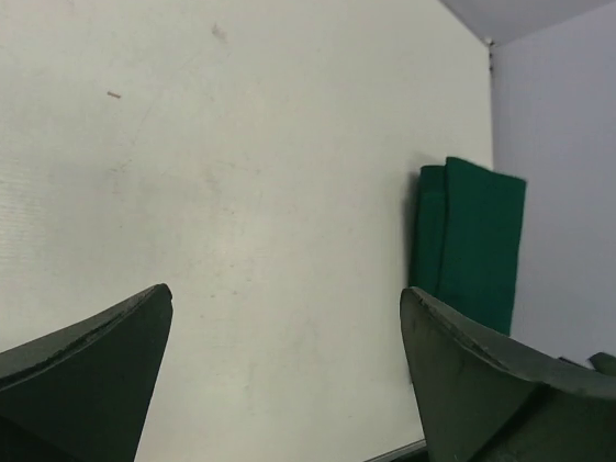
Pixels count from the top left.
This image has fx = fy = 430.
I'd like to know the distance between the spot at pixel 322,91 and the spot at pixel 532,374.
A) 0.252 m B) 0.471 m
B
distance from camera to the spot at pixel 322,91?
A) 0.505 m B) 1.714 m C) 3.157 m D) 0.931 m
A
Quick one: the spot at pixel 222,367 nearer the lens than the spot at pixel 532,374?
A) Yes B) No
B
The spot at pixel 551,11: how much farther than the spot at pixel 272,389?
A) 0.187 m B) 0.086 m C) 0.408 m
C
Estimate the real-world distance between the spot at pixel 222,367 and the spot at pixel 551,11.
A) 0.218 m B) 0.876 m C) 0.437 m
B
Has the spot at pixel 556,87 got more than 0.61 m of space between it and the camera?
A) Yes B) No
A
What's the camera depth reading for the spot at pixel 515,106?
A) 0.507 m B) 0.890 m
B
